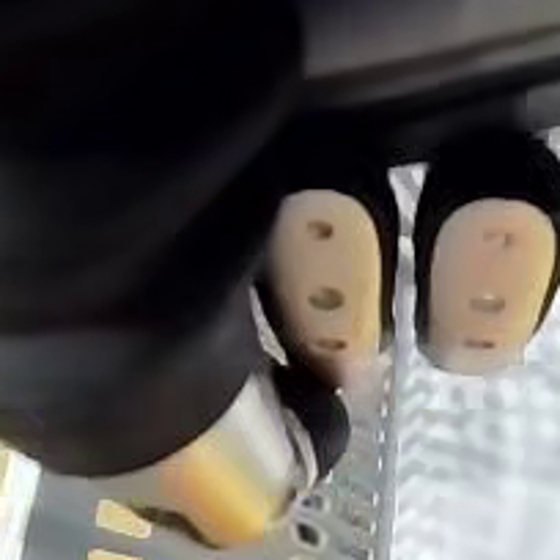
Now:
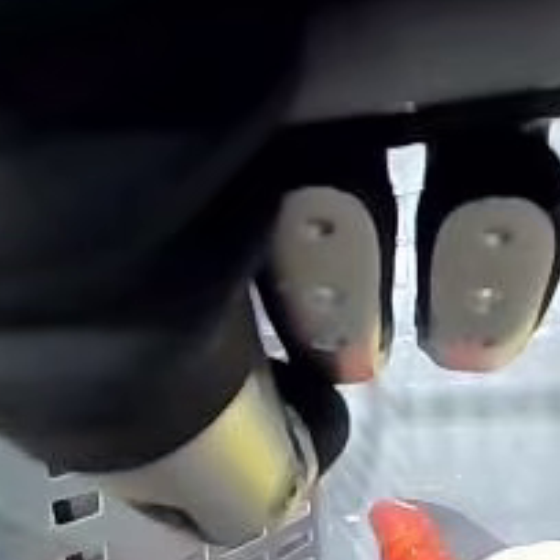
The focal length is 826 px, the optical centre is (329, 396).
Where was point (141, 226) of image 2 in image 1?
on the gripper
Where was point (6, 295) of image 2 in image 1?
on the gripper
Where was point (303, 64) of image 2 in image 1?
on the gripper
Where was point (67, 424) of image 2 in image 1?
on the gripper
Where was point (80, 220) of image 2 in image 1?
on the gripper
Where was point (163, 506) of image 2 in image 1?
on the gripper
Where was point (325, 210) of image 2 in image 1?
on the gripper
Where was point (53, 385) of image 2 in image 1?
on the gripper
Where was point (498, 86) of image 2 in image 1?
on the gripper
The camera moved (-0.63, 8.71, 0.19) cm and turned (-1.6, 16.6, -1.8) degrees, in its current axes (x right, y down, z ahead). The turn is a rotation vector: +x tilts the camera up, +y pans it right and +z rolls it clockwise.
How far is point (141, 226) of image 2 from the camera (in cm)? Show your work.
Same point in image 1: it moves with the camera, so can't triangulate
Depth by eye: about 5.8 cm
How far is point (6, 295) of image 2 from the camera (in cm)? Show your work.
Same point in image 1: it moves with the camera, so can't triangulate
Depth by eye: about 5.9 cm
